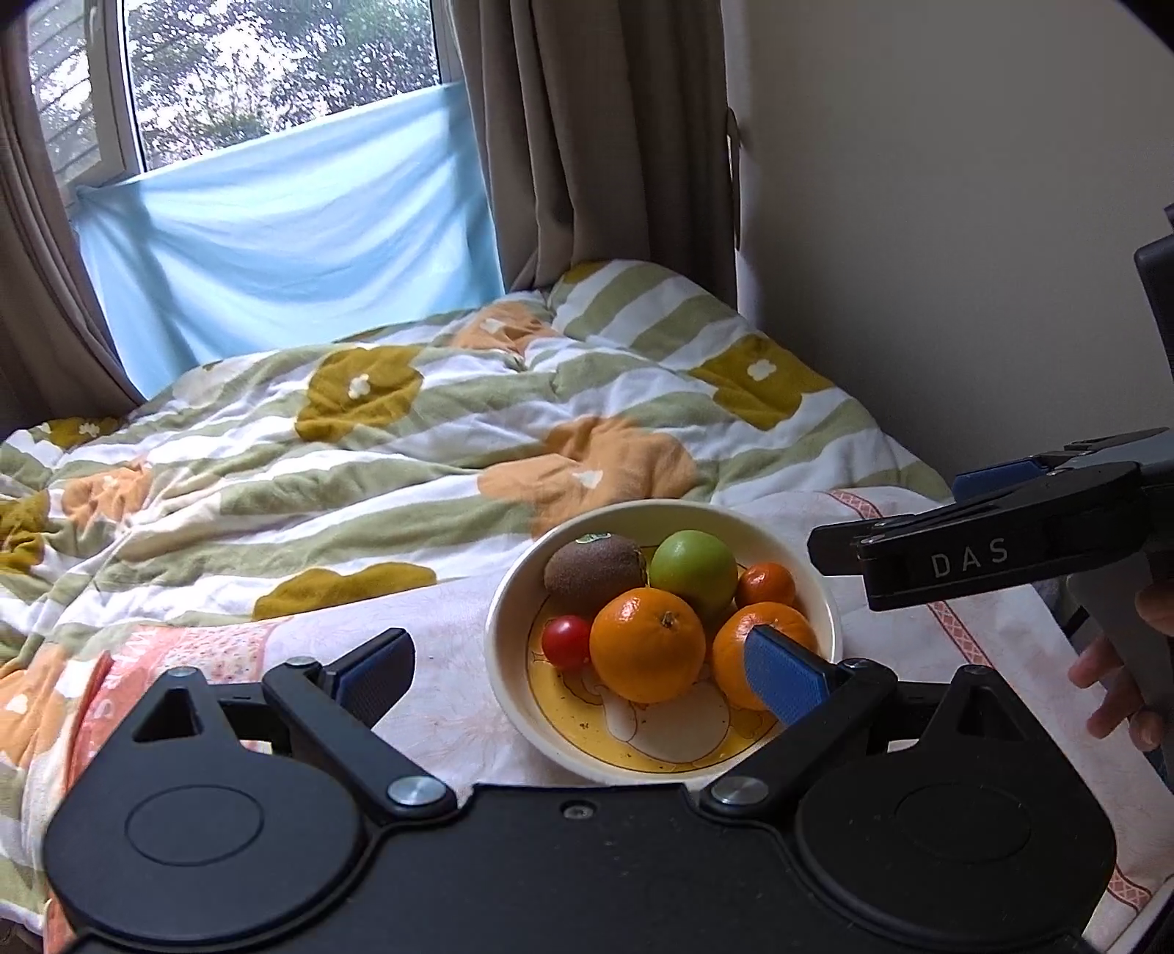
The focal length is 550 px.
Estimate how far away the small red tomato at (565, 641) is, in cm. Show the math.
Real span ≈ 3.1 cm
Endpoints: (565, 615), (565, 669)
Span in pixels = 669 - 615 = 54 px
Depth = focal length · real span / span in pixels = 550 · 3.1 / 54 = 31.6 cm
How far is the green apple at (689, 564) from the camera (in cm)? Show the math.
Real span ≈ 5.1 cm
Endpoints: (659, 546), (734, 592)
Span in pixels = √((734 - 659)² + (592 - 546)²) = 88 px
Depth = focal length · real span / span in pixels = 550 · 5.1 / 88 = 31.9 cm
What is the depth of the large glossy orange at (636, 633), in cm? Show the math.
Real span ≈ 6.0 cm
Endpoints: (609, 603), (687, 689)
Span in pixels = √((687 - 609)² + (689 - 603)²) = 116 px
Depth = focal length · real span / span in pixels = 550 · 6.0 / 116 = 28.4 cm
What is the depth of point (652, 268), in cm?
104.7
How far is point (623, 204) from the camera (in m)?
1.102
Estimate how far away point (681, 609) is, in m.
0.276
